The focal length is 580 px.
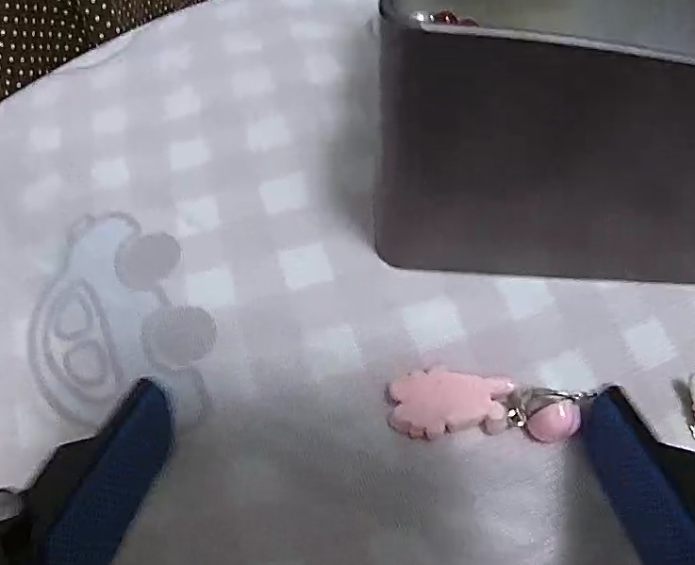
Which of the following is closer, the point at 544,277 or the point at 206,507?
the point at 206,507

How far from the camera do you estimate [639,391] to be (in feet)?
0.392

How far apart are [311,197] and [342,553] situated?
90mm

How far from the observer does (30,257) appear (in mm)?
144

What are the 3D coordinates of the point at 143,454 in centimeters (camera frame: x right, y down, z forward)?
(-3.9, 3.3, 10.4)

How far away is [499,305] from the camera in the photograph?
13.4 centimetres

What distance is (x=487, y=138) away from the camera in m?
0.101

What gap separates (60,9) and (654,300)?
0.498 m

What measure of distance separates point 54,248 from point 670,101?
151mm

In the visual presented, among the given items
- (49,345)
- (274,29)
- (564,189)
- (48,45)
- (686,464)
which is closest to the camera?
(686,464)

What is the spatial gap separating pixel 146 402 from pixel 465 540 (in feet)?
0.223

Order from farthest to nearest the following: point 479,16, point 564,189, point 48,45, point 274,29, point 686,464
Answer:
point 48,45 → point 274,29 → point 479,16 → point 564,189 → point 686,464

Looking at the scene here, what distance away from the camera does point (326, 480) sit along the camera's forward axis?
0.113 m

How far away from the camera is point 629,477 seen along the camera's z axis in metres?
0.090

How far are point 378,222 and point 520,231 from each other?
1.27 inches

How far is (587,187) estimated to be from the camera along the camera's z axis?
10.8 cm

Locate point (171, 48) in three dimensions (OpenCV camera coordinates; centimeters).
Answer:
(-6.5, -8.3, 19.0)

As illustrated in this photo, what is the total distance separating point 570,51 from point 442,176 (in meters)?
0.037

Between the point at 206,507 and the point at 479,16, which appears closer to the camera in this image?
the point at 206,507

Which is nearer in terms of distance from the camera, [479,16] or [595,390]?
[595,390]

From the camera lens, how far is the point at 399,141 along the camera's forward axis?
0.106 m

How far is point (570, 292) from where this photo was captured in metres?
0.134

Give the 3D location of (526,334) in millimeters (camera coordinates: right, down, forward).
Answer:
(41, 12, 129)
